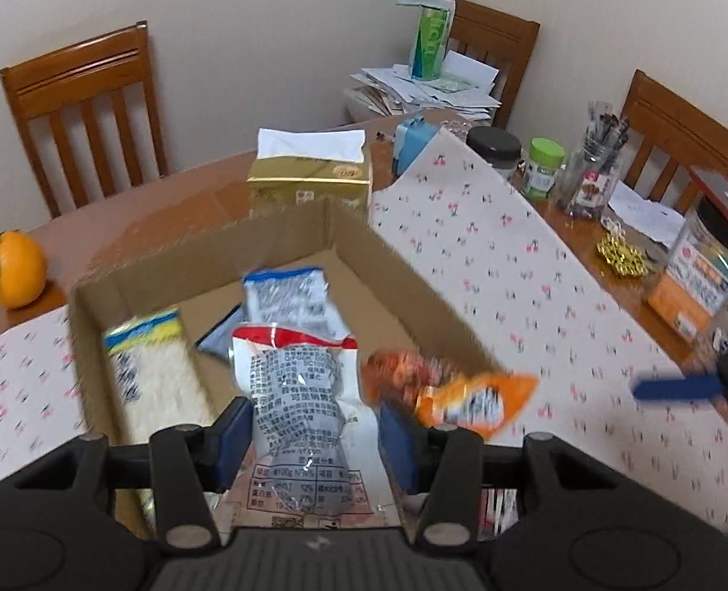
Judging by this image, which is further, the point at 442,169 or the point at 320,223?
the point at 442,169

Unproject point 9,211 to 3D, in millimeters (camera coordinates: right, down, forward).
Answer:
(-969, -242, 904)

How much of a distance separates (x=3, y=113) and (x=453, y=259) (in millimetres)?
1103

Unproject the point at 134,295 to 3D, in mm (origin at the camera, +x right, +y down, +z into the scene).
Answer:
(-195, 0, 338)

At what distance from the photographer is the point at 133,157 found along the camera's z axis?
98.8 centimetres

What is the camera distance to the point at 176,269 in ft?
1.15

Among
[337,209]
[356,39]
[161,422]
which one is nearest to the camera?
[161,422]

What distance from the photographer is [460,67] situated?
4.160 feet

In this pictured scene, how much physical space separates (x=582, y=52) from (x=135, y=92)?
1213 millimetres

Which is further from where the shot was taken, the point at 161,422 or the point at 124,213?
the point at 124,213

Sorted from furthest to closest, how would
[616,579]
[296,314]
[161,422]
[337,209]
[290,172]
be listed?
[290,172], [337,209], [296,314], [161,422], [616,579]

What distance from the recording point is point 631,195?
0.91m

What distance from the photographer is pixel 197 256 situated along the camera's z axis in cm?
35.6

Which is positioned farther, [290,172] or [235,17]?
[235,17]

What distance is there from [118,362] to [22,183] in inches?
39.14

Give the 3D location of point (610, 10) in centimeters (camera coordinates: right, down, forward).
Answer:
(68.3, -75.5, 84.9)

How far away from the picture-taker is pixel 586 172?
49.7 cm

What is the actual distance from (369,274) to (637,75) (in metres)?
1.01

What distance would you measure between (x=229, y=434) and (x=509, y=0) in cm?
147.7

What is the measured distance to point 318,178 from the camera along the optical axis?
443 millimetres

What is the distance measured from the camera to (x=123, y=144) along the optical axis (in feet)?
3.13

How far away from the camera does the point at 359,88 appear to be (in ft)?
4.22

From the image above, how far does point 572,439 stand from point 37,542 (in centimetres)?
36.4
